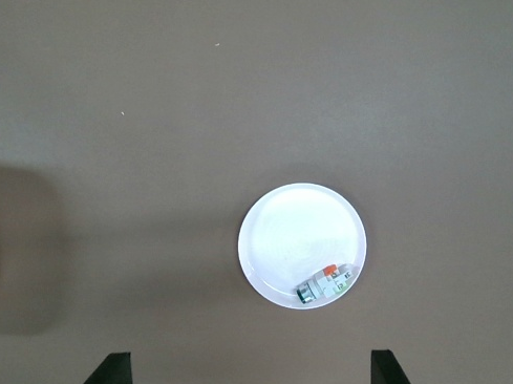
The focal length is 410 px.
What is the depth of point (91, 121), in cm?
58.3
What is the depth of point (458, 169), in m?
0.585
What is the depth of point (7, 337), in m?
0.622
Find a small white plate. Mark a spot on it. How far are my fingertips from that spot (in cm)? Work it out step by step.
Where the fingertips would meet: pixel (251, 359), depth ≈ 16.4 cm
Small white plate: pixel (302, 228), depth ≈ 59.4 cm
Forward = object depth - fingertip depth = 59.4 - 16.4 = 43.0 cm
Right of the fingertips ≈ 4.6 cm
Down from the fingertips ≈ -3.5 cm
Distance = sqrt(forward^2 + right^2 + down^2) = sqrt(43.0^2 + 4.6^2 + (-3.5)^2) = 43.4 cm
